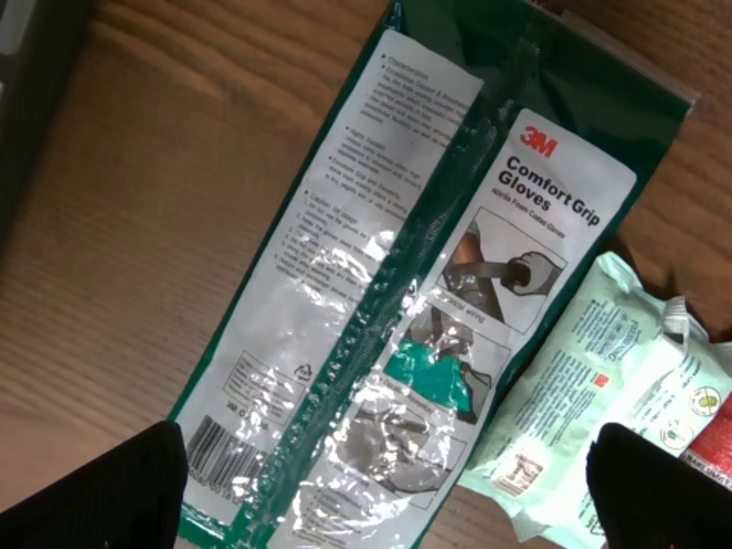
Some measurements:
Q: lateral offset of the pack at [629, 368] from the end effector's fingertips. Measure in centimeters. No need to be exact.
11 cm right

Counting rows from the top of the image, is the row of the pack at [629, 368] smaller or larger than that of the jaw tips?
smaller

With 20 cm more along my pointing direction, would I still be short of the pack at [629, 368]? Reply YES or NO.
NO

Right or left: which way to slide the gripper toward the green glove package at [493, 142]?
right

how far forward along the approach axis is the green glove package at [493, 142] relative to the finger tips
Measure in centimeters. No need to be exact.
14 cm

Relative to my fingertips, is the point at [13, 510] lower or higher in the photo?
lower

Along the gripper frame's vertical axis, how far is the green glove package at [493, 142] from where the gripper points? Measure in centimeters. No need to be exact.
3 cm up

